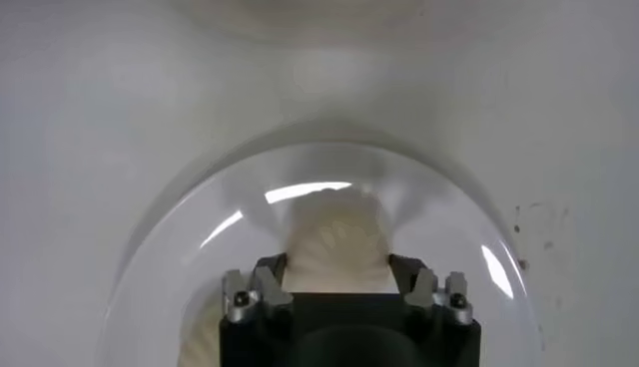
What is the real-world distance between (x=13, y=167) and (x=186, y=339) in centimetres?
18.3

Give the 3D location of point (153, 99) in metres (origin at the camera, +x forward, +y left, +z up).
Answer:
(0.253, 0.132, 0.067)

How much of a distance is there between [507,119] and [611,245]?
14.2 cm

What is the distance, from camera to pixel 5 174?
9.57 inches

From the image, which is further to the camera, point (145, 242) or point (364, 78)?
point (364, 78)

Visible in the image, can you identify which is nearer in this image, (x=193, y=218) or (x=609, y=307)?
(x=193, y=218)

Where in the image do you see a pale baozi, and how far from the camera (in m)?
[337,239], 0.237 m

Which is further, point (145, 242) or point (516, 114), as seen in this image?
point (516, 114)

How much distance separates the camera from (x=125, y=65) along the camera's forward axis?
0.25 metres

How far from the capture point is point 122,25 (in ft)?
0.83

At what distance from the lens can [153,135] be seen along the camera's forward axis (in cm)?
25.1

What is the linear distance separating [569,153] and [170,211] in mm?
327

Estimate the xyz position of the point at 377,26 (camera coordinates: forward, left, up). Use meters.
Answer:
(0.270, -0.045, 0.131)

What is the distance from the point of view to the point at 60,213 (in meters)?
0.24

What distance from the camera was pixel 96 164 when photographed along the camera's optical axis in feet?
0.81

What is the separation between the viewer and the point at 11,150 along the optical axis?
244mm

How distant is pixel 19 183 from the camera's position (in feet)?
0.80
